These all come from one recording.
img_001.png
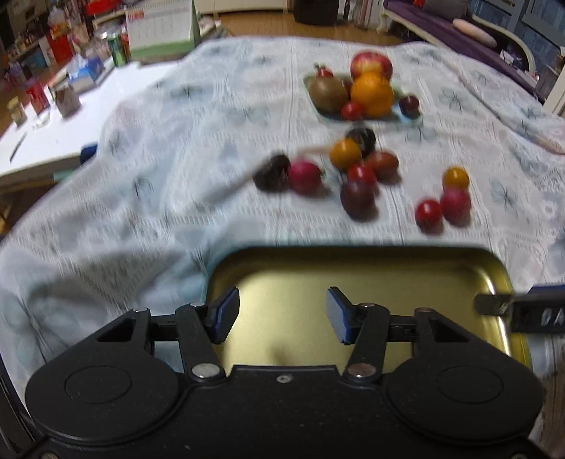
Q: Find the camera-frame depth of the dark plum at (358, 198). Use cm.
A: 26.6 centimetres
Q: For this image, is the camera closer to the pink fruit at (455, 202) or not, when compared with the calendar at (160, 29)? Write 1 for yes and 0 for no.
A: 1
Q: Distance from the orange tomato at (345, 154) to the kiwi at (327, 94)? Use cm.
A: 12.3 centimetres
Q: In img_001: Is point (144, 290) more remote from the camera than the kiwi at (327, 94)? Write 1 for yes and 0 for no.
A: 0
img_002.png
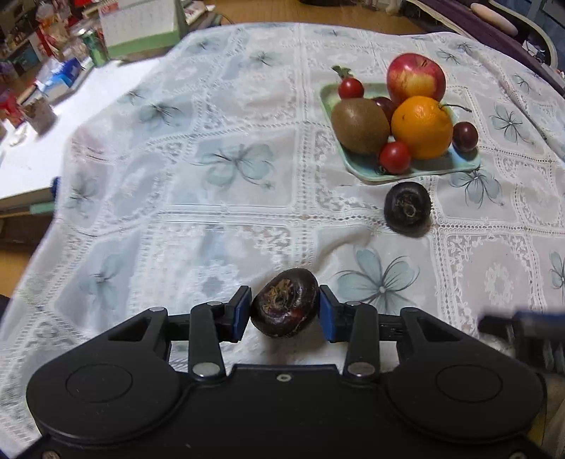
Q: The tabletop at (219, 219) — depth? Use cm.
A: 21.6 centimetres
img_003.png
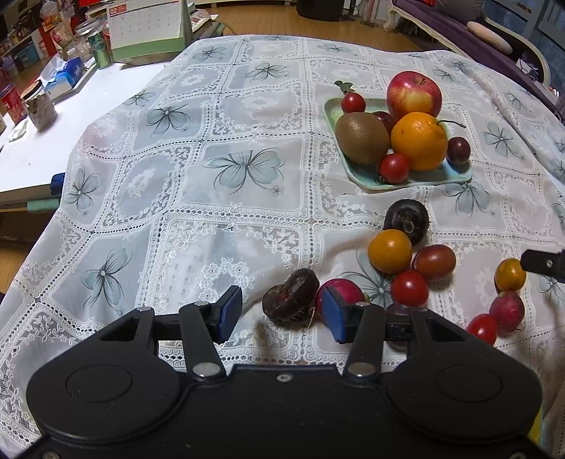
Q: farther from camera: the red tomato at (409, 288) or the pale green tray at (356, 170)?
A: the pale green tray
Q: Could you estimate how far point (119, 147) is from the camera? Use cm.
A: 33.3 centimetres
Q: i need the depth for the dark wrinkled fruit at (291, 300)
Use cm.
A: 16.8 centimetres
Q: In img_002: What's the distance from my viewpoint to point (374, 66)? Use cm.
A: 34.6 centimetres
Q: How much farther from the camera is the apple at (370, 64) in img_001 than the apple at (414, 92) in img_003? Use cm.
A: 9.7 centimetres
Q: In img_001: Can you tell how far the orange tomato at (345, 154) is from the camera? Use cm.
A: 29.7 centimetres
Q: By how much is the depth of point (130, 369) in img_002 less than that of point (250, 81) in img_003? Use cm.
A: 32.3 centimetres
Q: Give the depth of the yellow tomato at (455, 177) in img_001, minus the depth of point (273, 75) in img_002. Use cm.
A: -4.9 centimetres
